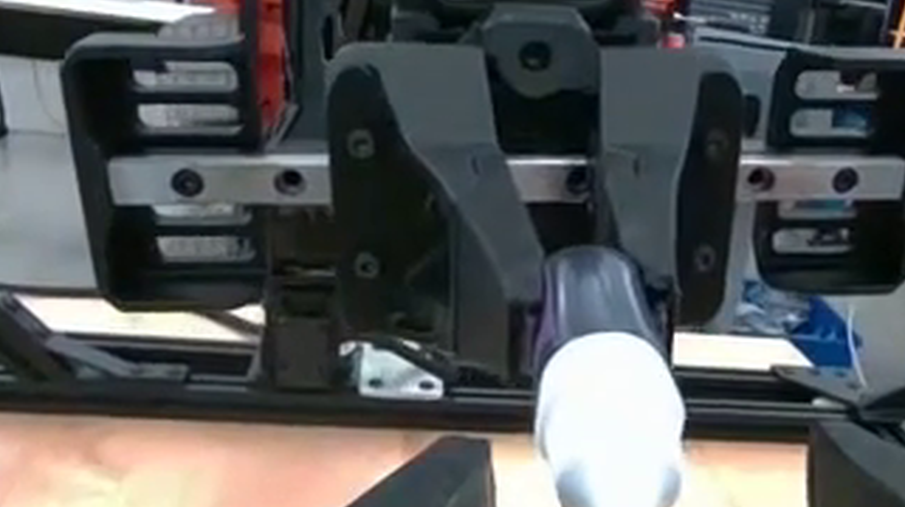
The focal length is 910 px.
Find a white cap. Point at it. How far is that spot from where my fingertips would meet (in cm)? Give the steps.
Where the fingertips would meet: pixel (656, 452), depth ≈ 10.9 cm
White cap: pixel (607, 395), depth ≈ 10.1 cm
Ahead = object depth - fingertip depth = 10.1 - 10.9 = -0.8 cm
Right of the fingertips ≈ -0.6 cm
Down from the fingertips ≈ -0.8 cm
Total distance = sqrt(ahead^2 + right^2 + down^2) = sqrt((-0.8)^2 + (-0.6)^2 + (-0.8)^2) = 1.3 cm
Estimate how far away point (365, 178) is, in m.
0.183
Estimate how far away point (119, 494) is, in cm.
44.7
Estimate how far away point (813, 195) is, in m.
0.218
